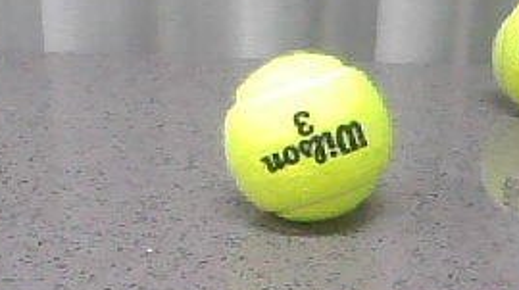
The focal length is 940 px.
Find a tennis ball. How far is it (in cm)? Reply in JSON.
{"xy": [306, 127], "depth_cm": 35.9}
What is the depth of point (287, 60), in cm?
37.8
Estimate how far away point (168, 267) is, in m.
0.355
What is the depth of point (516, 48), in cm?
51.6
